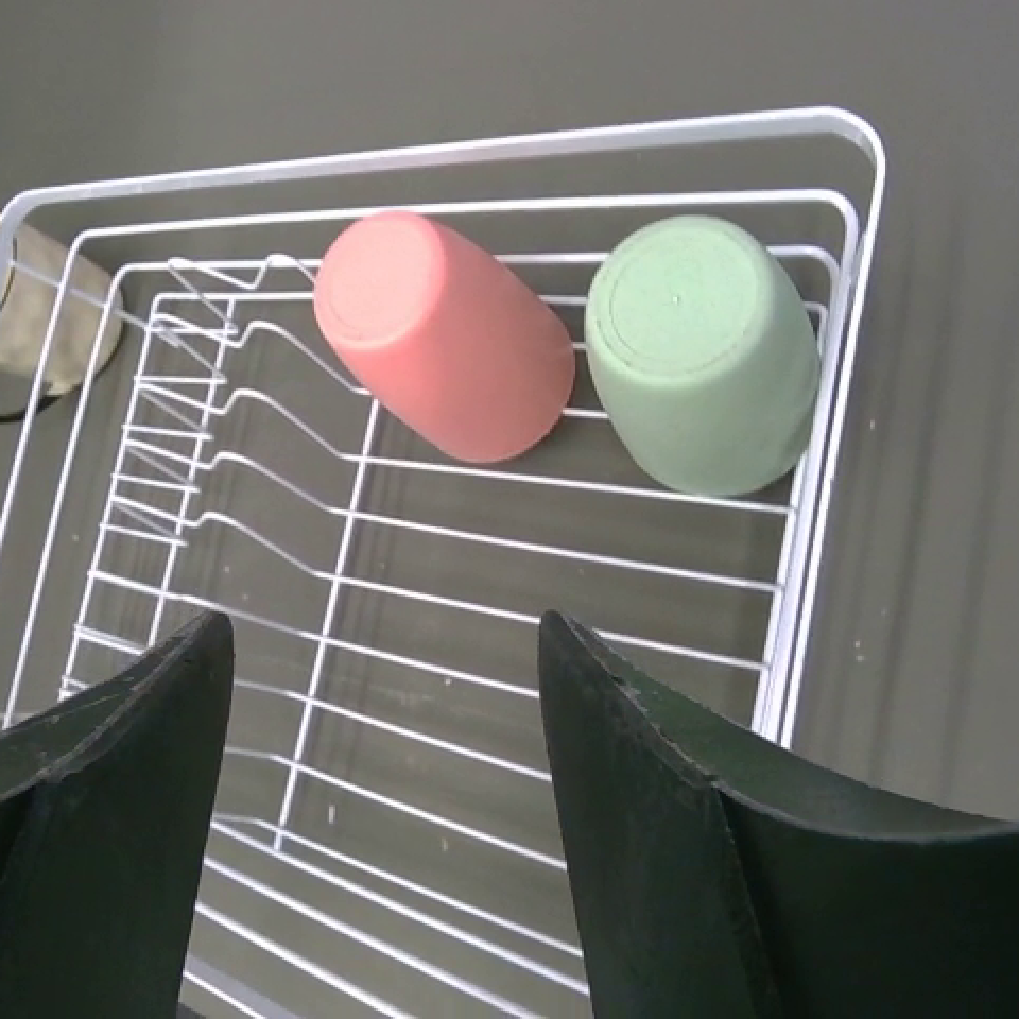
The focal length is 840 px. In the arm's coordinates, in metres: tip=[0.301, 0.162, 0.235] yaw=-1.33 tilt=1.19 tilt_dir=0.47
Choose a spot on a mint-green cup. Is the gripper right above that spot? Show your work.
Mint-green cup: pixel (699, 338)
Going straight down, the gripper lands at: (659, 686)
Gap right in the picture ~ 0.046 m
Gap up in the picture ~ 0.088 m
Picture right, in the arm's axes = (cos(yaw), sin(yaw)) = (cos(-1.33), sin(-1.33)) = (0.238, -0.971)
Picture up, in the arm's axes = (-sin(yaw), cos(yaw)) = (0.971, 0.238)
Move = gap right * picture right + gap up * picture up = 0.046 * (0.238, -0.971) + 0.088 * (0.971, 0.238) = (0.096, -0.024) m
Target = tip + move = (0.301, 0.162) + (0.096, -0.024) = (0.397, 0.138) m
Distance to move = sqrt(0.096**2 + (-0.024)**2) = 0.099 m
Lined up (within 0.02 m)? 0.099 >= 0.02, so no
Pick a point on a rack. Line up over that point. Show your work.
Rack: pixel (385, 879)
Going straight down, the gripper lands at: (659, 686)
Gap right in the picture ~ -0.131 m
Gap up in the picture ~ -0.083 m
Picture right, in the arm's axes = (cos(yaw), sin(yaw)) = (cos(-1.33), sin(-1.33)) = (0.238, -0.971)
Picture up, in the arm's axes = (-sin(yaw), cos(yaw)) = (0.971, 0.238)
Move = gap right * picture right + gap up * picture up = -0.131 * (0.238, -0.971) + (-0.083) * (0.971, 0.238) = (-0.112, 0.107) m
Target = tip + move = (0.301, 0.162) + (-0.112, 0.107) = (0.189, 0.269) m
Distance to move = sqrt((-0.112)**2 + 0.107**2) = 0.155 m
Already lined up (within 0.02 m)? 0.155 >= 0.02, so no
